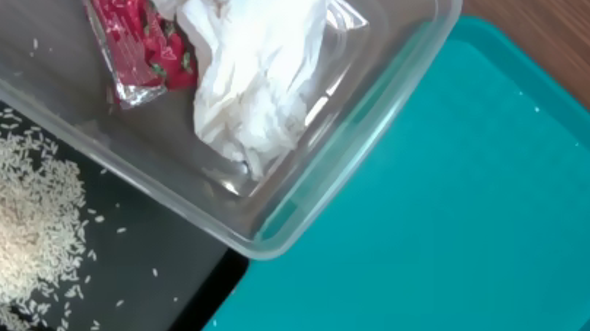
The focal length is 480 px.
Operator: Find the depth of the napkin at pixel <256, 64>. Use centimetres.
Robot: 30.7
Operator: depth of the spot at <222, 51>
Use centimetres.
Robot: 29.5
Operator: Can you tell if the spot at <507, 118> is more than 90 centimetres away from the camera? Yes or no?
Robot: no
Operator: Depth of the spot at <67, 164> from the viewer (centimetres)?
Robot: 33.4
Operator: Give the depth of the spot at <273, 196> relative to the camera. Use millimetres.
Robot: 358
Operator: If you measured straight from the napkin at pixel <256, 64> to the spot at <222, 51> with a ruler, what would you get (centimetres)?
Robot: 2.4
